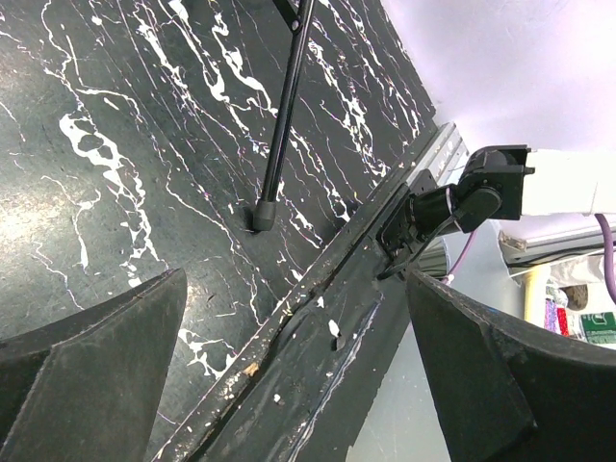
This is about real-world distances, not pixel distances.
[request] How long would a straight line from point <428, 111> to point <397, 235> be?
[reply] 0.301m
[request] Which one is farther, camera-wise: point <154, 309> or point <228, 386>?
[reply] Point <228, 386>
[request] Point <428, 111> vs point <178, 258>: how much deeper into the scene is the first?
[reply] 0.382m
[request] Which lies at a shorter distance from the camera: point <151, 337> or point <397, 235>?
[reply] Point <151, 337>
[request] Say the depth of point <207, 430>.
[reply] 0.259m
